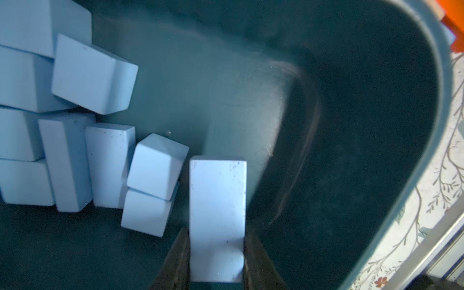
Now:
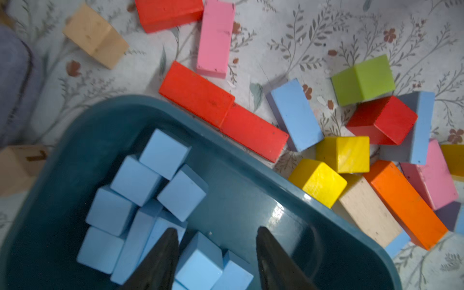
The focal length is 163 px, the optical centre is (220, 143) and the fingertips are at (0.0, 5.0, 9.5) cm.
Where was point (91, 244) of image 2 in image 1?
[7, 179]
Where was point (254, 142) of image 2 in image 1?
out of view
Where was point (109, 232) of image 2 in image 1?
[18, 159]
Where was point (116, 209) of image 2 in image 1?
[7, 128]
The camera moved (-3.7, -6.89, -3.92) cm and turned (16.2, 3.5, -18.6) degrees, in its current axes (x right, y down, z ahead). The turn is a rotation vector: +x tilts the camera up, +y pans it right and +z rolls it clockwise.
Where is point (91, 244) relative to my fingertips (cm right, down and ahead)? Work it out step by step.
Match in image 1: (7, 179)
Lens distortion: small
With the camera's turn undone = (7, 179) rotated by (-16.2, -3.5, 18.6) degrees = (-42, 151)
Disparity in x = -42 − 91 = -133 px
Pixels from centre = -42 − 220 = -262 px
Depth = (focal length × move right − pixels from centre × move ahead) / disparity = (163 × (-3.7) − (-262) × (-3.92)) / (-133) = (-603.1 − 1027.04) / (-133) = -1630.14 / (-133) = 12.3 cm
Right of the camera ≈ -9.8 cm
Down from the camera ≈ 7.2 cm
From the fingertips = (right, down, depth) − fingertips = (-9.8, 7.2, 12.3) − (0.0, 5.0, 9.5) = (-9.8, 2.2, 2.8) cm
If I closed now, would that point be between the fingertips? no
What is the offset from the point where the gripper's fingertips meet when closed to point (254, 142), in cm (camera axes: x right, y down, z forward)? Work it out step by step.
Match in image 1: out of view, so can't triangulate
Depth ≈ 14.2 cm
Right of the camera = (x − centre x) × depth / focal length = (254 − 220) × 14.2 / 163 = 3.0 cm
Down from the camera = (y − centre y) × depth / focal length = (142 − 143) × 14.2 / 163 = -0.1 cm
From the fingertips = (right, down, depth) − fingertips = (3.0, -0.1, 14.2) − (0.0, 5.0, 9.5) = (3.0, -5.1, 4.7) cm
If I closed now, would that point be between the fingertips? no
